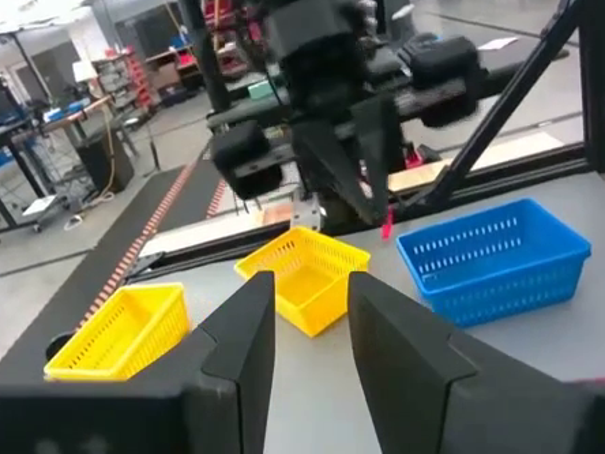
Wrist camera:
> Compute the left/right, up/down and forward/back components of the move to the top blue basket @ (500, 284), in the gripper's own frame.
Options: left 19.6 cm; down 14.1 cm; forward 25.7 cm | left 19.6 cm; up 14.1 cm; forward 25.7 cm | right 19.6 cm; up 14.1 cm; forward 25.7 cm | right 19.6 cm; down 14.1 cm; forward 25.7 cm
right 19.6 cm; down 14.1 cm; forward 25.7 cm
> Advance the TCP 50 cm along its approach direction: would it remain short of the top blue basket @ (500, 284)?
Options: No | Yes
No
